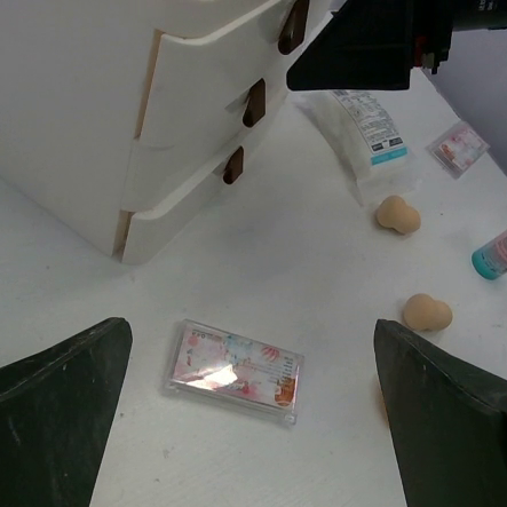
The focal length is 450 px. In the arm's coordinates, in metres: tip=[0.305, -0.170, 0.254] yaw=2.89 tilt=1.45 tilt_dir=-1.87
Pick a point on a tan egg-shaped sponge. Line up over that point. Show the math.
Tan egg-shaped sponge: pixel (395, 214)
Spot straight below the gripper: (142, 455)
Offset right in the image ~ 0.245 m
Offset up in the image ~ 0.280 m
Image right, in the arm's axes = (cos(yaw), sin(yaw)) = (cos(2.89), sin(2.89)) = (-0.969, 0.249)
Image up, in the arm's axes = (-sin(yaw), cos(yaw)) = (-0.249, -0.969)
Move = offset right * image right + offset up * image up = 0.245 * (-0.969, 0.249) + 0.280 * (-0.249, -0.969) = (-0.307, -0.210) m
Goal = tip + move = (0.305, -0.170) + (-0.307, -0.210) = (-0.002, -0.380) m
Length of the move = sqrt((-0.307)**2 + (-0.210)**2) = 0.372 m
Lined up already (within 0.02 m)? 0.372 >= 0.02, so no
